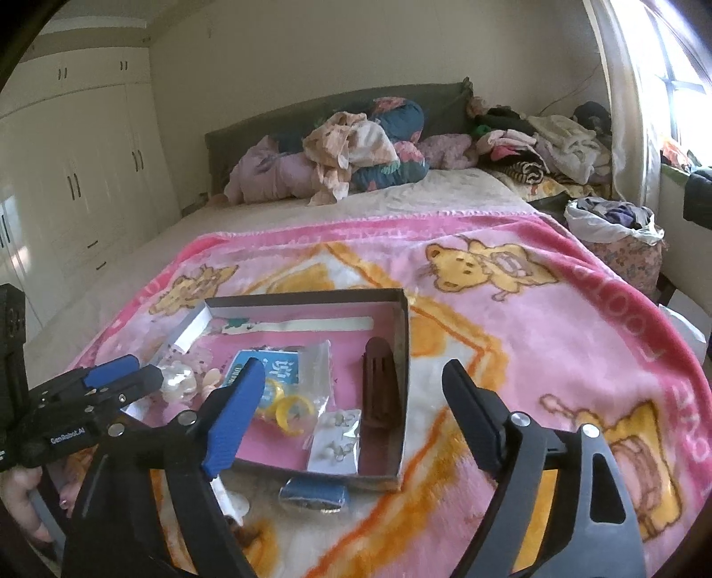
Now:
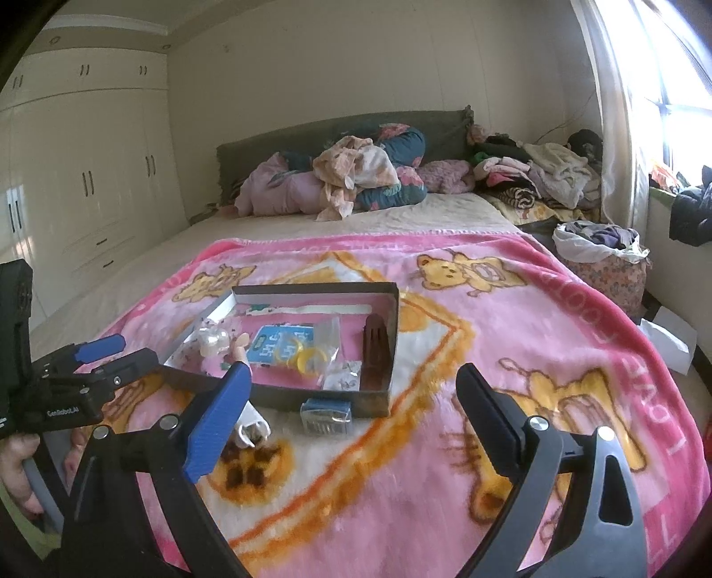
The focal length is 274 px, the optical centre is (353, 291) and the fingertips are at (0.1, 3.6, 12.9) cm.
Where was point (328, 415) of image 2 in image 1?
[316, 505]
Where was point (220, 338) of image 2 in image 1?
[183, 378]
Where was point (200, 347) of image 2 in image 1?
[162, 388]
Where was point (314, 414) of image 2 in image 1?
[297, 503]
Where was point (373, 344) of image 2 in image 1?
[376, 384]
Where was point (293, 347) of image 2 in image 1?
[271, 392]
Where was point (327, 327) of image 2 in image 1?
[315, 356]
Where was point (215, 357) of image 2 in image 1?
[180, 402]
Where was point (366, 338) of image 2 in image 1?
[367, 374]
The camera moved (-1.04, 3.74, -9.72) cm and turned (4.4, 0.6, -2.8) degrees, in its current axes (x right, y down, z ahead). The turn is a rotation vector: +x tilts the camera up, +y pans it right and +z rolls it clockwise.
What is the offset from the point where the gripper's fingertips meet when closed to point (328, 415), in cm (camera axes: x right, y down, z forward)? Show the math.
In image 1: (316, 505)
Lens distortion: too large to triangulate
Depth by eye: about 22.0 cm
Right of the camera: about -2.2 cm
Down from the camera: about 10.7 cm
Offset = (right, down, depth) - fingertips = (-2.2, 10.7, 22.0) - (0.1, 3.6, 12.9) = (-2.3, 7.1, 9.1) cm
Between the fingers? no
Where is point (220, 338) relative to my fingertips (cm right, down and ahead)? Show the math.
In image 1: (183, 378)
Lens distortion: too large to triangulate
Depth by eye: about 31.6 cm
Right of the camera: about -17.0 cm
Down from the camera: about 5.9 cm
Offset = (right, down, depth) - fingertips = (-17.0, 5.9, 31.6) - (0.1, 3.6, 12.9) = (-17.1, 2.3, 18.7) cm
Between the fingers? no
